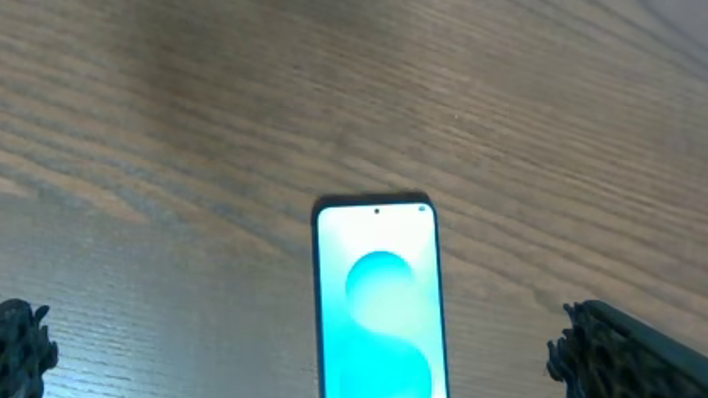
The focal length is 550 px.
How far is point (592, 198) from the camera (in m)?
0.367
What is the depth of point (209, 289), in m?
0.298
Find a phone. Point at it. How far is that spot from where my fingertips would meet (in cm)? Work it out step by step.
Where the fingertips would meet: pixel (292, 334), depth ≈ 9.5 cm
Phone: pixel (381, 336), depth ≈ 30.7 cm
Forward = object depth - fingertip depth = 30.7 - 9.5 = 21.2 cm
Right of the fingertips ≈ 4.8 cm
Down from the fingertips ≈ 7.6 cm
Distance = √(forward² + right² + down²) = √(21.2² + 4.8² + 7.6²) = 23.0 cm
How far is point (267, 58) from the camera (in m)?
0.326
